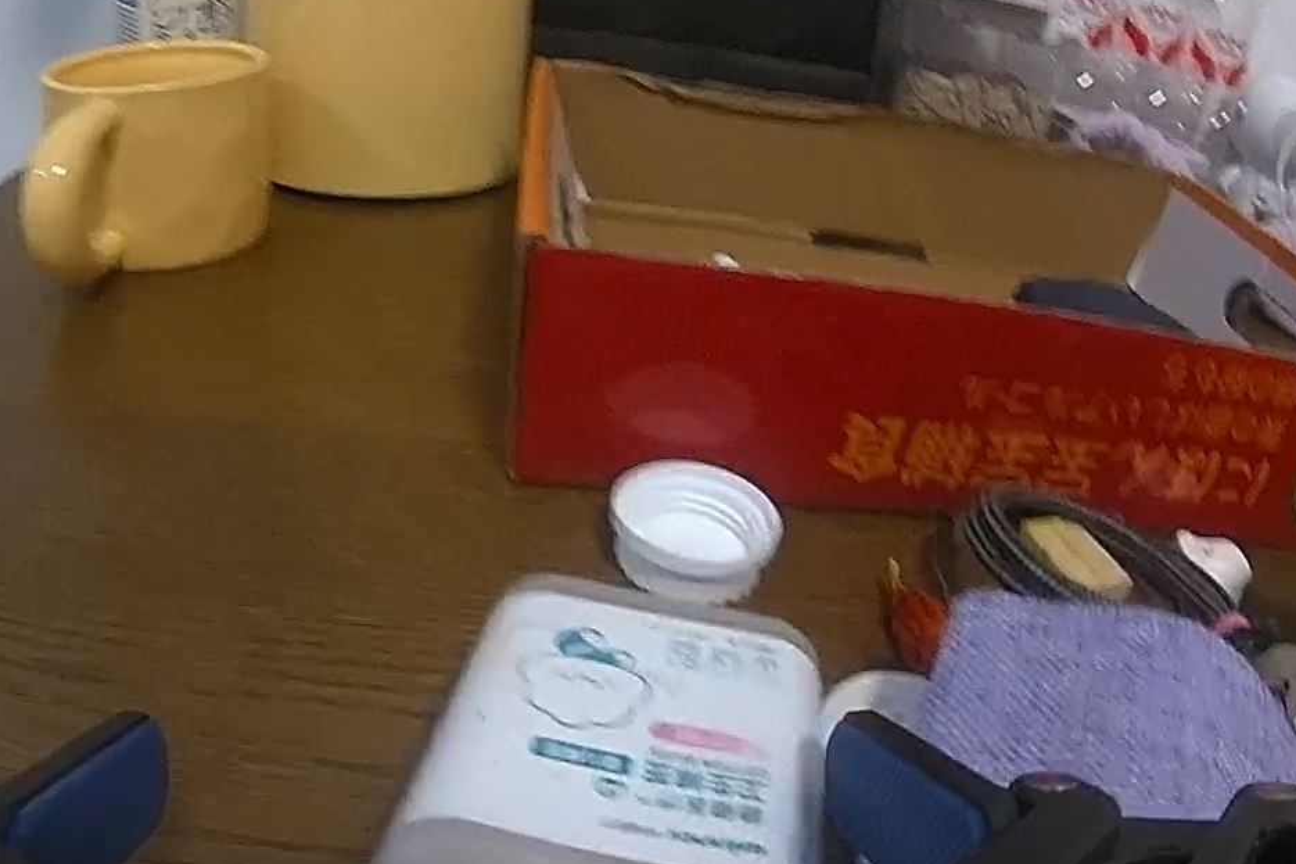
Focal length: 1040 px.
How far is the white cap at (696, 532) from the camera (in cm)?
24.6
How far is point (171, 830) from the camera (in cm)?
17.9
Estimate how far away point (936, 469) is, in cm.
26.4
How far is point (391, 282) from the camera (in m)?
0.386
